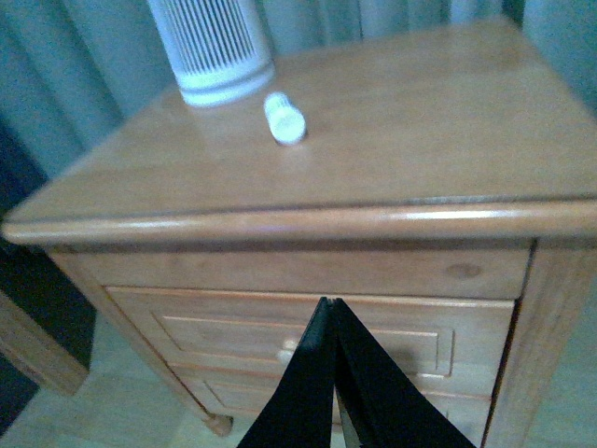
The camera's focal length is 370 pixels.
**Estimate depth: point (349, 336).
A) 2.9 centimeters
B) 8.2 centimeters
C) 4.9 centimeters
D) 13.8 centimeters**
B

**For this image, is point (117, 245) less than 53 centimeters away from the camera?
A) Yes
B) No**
A

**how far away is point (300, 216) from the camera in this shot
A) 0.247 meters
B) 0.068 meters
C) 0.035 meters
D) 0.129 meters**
A

